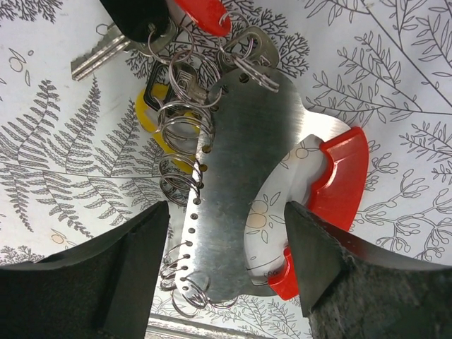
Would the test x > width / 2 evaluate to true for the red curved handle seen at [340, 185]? Yes
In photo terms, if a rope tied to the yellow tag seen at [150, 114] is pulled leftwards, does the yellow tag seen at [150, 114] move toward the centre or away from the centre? Away from the centre
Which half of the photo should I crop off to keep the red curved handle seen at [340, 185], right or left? Left
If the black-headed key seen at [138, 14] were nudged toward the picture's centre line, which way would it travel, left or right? Right
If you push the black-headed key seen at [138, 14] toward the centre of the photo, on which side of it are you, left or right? Left
